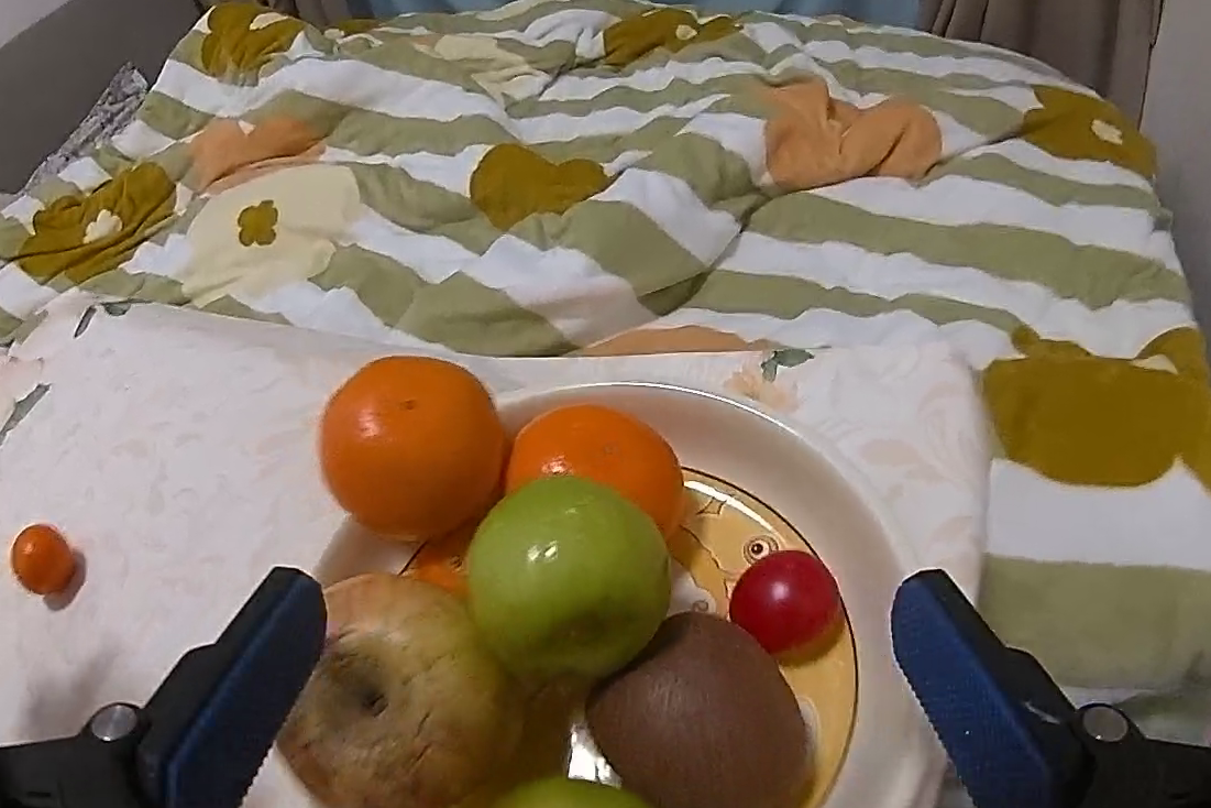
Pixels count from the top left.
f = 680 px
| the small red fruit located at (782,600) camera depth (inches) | 7.2 |
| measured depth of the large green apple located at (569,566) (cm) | 14.7 |
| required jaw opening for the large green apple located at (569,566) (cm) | 4.9 |
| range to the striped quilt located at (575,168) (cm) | 71.3 |
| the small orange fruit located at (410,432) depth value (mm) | 189 |
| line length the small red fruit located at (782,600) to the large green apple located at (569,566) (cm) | 7.2 |
